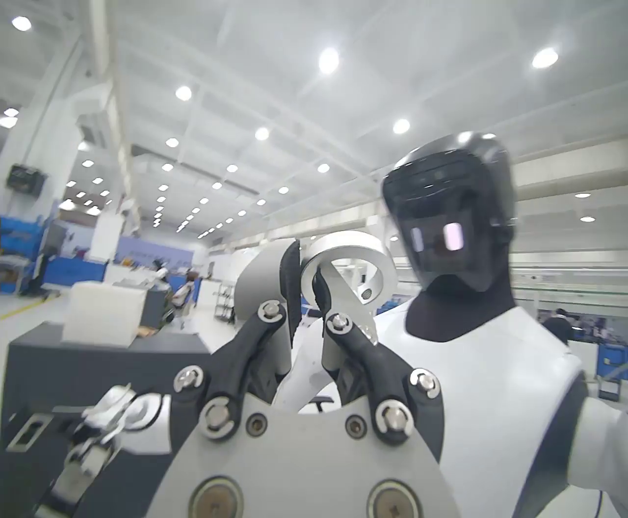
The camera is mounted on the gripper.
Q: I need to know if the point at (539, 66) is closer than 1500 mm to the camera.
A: no
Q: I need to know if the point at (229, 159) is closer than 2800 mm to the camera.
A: no
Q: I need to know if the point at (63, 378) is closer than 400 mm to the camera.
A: no
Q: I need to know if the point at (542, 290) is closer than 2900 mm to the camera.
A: no
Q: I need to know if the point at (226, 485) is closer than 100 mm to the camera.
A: yes
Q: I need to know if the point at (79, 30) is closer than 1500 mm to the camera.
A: no
